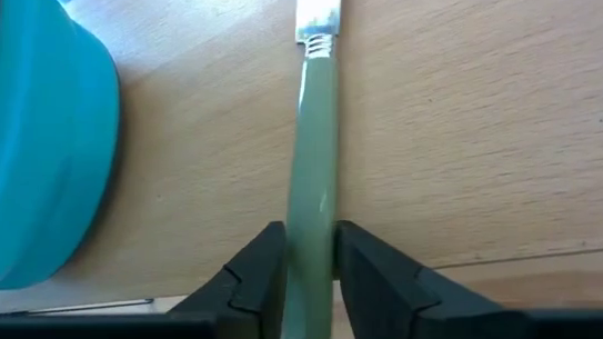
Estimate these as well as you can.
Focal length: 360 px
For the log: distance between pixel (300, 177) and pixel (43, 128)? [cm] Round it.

10 cm.

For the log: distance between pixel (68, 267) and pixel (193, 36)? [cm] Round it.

13 cm.

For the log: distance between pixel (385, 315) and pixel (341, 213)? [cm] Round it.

4 cm.

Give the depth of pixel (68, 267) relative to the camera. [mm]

171 mm.

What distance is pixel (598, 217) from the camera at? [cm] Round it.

8 cm.

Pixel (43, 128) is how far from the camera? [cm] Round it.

13 cm.

